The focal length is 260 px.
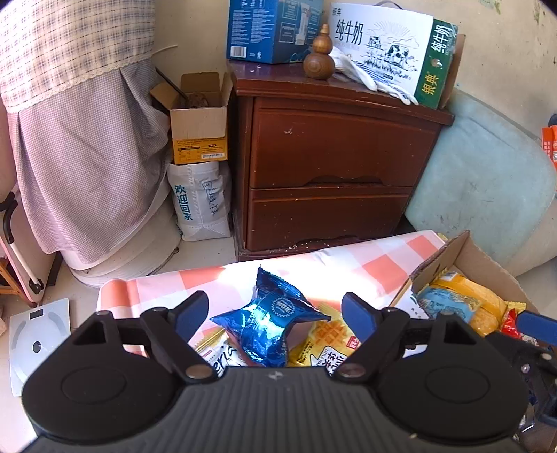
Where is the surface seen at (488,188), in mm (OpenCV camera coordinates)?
(438, -95, 394)

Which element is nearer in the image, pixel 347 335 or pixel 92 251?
pixel 347 335

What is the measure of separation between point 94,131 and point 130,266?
1.168 ft

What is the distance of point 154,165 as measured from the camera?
1.723ft

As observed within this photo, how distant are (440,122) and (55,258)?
3.713 feet

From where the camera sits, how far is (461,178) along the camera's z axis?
1.523ft

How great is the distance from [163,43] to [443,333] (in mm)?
852

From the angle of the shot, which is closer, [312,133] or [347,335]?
[347,335]

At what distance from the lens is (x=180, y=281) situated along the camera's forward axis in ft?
0.942

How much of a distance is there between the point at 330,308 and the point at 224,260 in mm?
498

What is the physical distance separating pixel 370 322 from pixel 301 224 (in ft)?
1.643

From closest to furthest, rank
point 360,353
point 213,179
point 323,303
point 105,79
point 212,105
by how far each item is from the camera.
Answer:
1. point 360,353
2. point 323,303
3. point 105,79
4. point 213,179
5. point 212,105

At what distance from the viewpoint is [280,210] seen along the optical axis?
1.839 feet

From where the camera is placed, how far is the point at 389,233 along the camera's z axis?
2.369 feet

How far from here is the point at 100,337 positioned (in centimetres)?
7.5

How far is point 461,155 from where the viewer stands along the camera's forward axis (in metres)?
0.451

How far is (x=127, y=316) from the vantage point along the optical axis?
0.783 feet

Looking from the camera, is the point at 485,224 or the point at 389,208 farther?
the point at 389,208

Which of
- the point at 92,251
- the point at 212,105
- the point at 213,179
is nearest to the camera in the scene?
the point at 92,251

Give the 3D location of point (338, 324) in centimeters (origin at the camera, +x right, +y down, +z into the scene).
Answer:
(6.4, 9.2, 24.9)

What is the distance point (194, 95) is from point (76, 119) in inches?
15.58

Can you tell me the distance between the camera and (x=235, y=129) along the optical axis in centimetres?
52.6

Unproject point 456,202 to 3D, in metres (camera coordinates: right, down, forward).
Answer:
(0.416, -0.072, 0.488)
